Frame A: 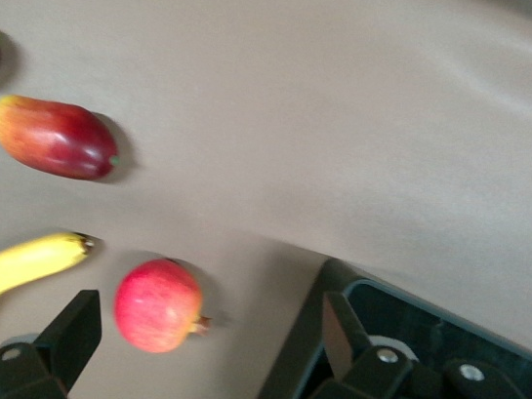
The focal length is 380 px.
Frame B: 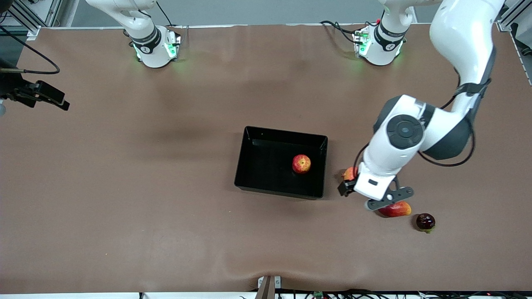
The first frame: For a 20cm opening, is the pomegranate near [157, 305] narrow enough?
Yes.
